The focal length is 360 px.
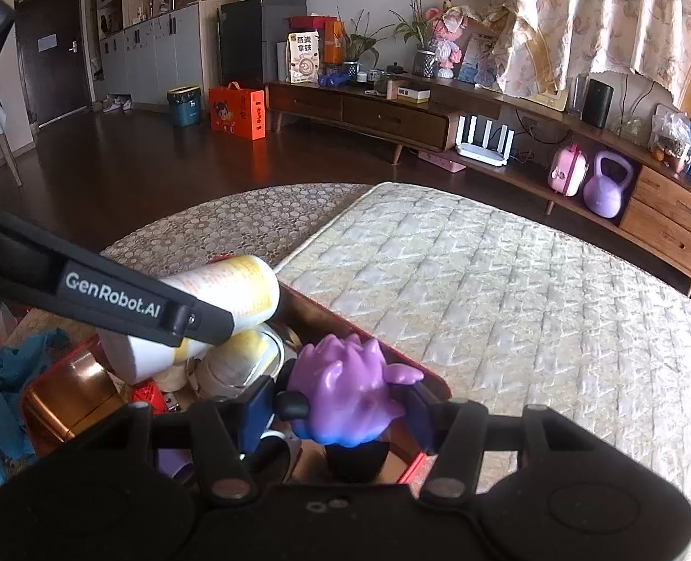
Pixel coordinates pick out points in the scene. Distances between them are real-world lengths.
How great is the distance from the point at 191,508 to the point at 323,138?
2.204 meters

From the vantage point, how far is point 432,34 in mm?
1463

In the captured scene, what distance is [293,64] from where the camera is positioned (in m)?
1.828

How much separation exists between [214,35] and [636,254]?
2903 millimetres

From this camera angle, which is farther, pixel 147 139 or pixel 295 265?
pixel 147 139

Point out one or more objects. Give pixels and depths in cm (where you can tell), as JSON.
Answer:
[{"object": "blue cloth", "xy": [10, 395]}, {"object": "quilted cream mat", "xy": [519, 307], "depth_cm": 31.1}, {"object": "purple spiky toy", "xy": [348, 391], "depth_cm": 12.2}, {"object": "clear lid", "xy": [245, 361]}]

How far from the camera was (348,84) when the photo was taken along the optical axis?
1781 millimetres

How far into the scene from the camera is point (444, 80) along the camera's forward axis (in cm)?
151.1

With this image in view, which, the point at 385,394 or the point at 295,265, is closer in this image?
the point at 385,394

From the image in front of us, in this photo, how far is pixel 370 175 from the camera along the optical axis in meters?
1.678

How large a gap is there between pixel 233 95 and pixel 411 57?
3.534ft

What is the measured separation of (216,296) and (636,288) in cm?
45.7

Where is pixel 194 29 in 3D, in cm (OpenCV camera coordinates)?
(-109.9, -187.6, 204.9)

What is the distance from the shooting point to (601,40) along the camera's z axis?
96.1 centimetres

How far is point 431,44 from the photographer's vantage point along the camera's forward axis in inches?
58.19

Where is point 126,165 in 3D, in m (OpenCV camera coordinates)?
(-1.363, -0.740, 1.903)

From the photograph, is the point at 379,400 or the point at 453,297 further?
the point at 453,297

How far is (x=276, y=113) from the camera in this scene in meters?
2.063
